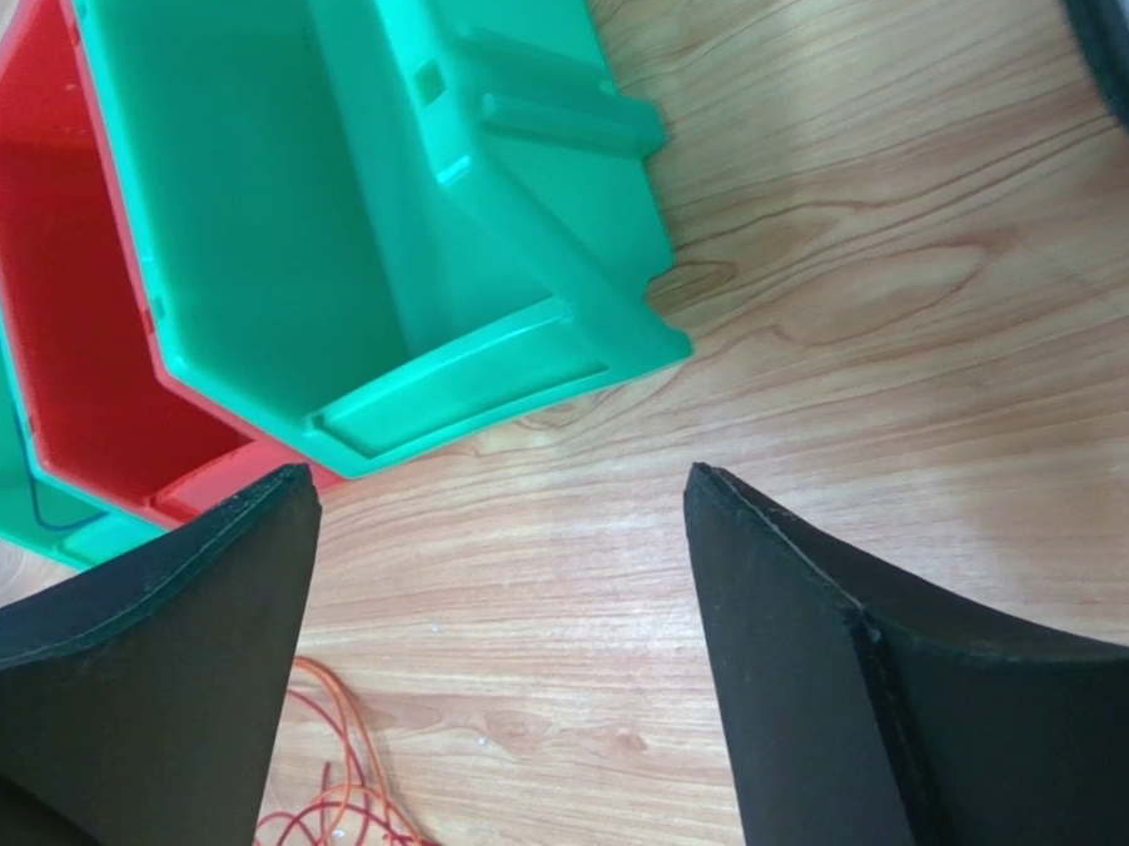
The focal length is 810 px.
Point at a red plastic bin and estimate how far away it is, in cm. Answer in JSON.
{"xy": [137, 437], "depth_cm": 31.5}
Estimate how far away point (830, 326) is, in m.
0.18
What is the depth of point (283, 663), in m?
0.13
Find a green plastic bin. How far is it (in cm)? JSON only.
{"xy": [381, 140], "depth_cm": 26.1}
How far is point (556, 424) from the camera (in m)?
0.23
